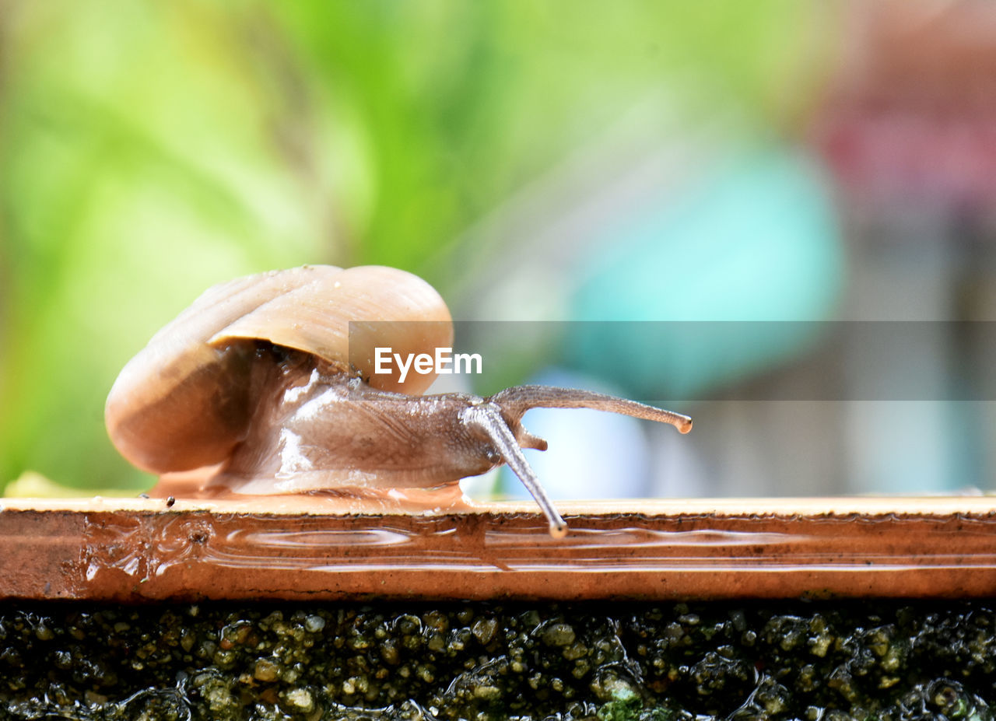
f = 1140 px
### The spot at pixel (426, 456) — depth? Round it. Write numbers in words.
Nine centimetres.

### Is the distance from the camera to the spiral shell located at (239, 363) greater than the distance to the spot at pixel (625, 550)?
Yep.

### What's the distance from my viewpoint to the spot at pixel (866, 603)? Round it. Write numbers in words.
Eight centimetres.

